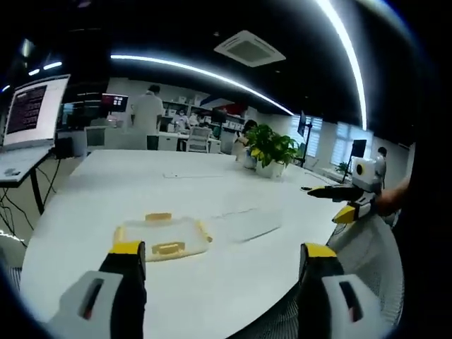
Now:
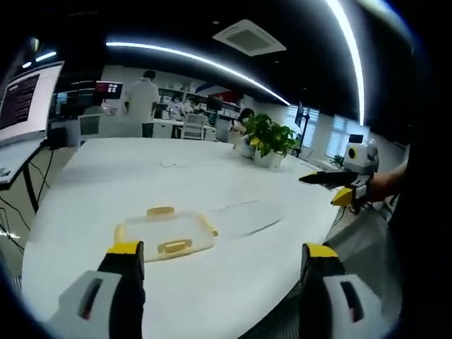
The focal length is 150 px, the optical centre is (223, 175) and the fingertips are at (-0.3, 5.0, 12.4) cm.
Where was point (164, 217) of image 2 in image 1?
[162, 223]
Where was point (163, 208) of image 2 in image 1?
[161, 214]
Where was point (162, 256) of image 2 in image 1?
[157, 257]
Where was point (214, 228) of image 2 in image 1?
[208, 234]
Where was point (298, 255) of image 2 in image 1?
[296, 261]
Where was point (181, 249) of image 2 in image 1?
[175, 251]
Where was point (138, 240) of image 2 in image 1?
[139, 241]
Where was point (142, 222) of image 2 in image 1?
[141, 226]
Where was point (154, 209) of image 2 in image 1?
[152, 215]
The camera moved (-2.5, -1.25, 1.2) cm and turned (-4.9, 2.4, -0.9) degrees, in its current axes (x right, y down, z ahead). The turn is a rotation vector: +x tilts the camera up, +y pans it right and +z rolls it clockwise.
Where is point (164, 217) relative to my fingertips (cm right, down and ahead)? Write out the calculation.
In image 1: (162, 223)
Lens distortion: small
Without the rotation = (162, 223) rotated by (4.9, -2.4, 0.9) degrees = (155, 209)
Shift in x = 155 − 164 = -9 px, too small to triangulate
Estimated depth ≈ 30.5 cm
Right of the camera ≈ -13.1 cm
Down from the camera ≈ 9.4 cm
From the fingertips = (right, down, depth) − fingertips = (-13.1, 9.4, 30.5) − (-0.3, 5.0, 12.4) = (-12.8, 4.4, 18.1) cm
Is that point where the fingertips would close? no
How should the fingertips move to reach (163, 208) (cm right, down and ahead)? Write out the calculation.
In image 1: (161, 214)
Lens distortion: small
Without the rotation = (161, 214) rotated by (4.9, -2.4, 0.9) degrees = (154, 200)
Shift in x = 154 − 163 = -9 px, too small to triangulate
Estimated depth ≈ 28.3 cm
Right of the camera ≈ -12.3 cm
Down from the camera ≈ 6.8 cm
From the fingertips = (right, down, depth) − fingertips = (-12.3, 6.8, 28.3) − (-0.3, 5.0, 12.4) = (-12.0, 1.8, 15.9) cm
Is that point where the fingertips would close? no
